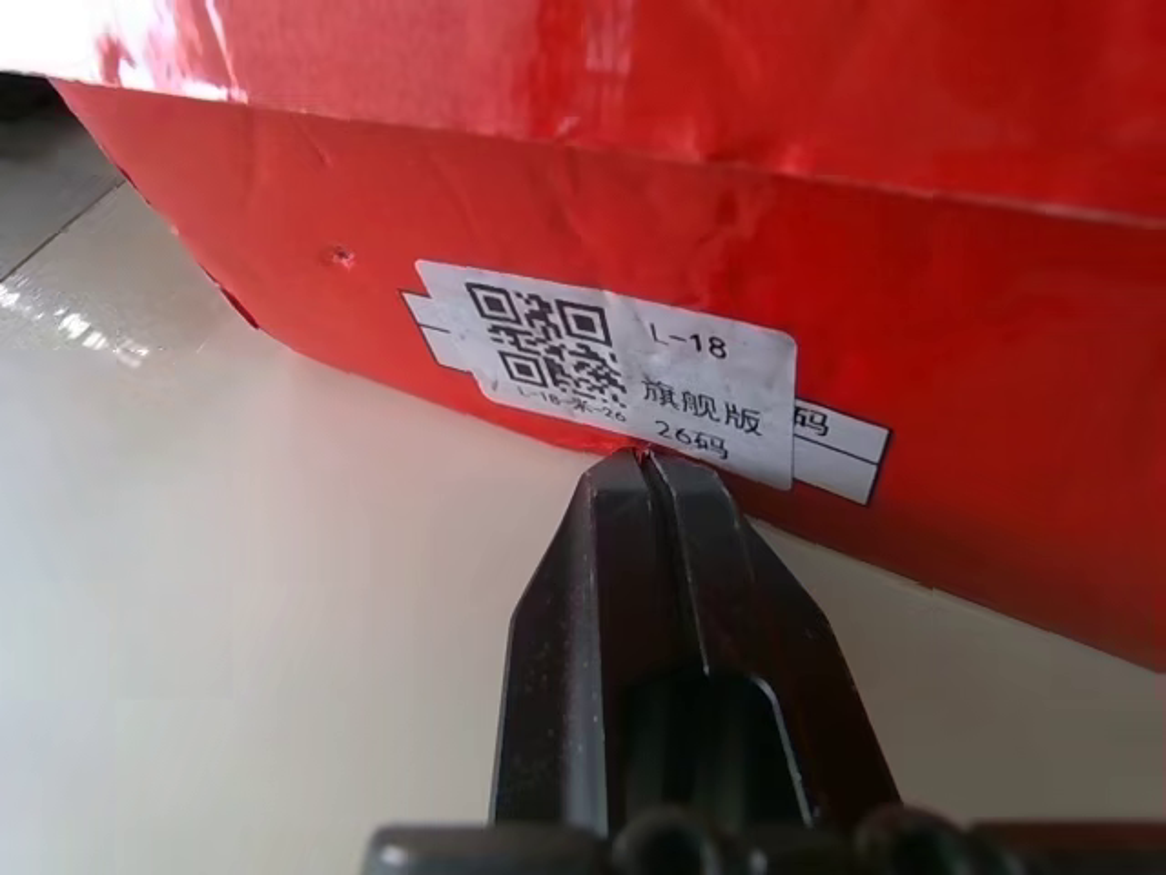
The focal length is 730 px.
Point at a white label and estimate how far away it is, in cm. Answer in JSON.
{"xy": [600, 367], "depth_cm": 8.4}
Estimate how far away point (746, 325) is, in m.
0.07
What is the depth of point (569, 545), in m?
0.07
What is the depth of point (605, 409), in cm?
9.2
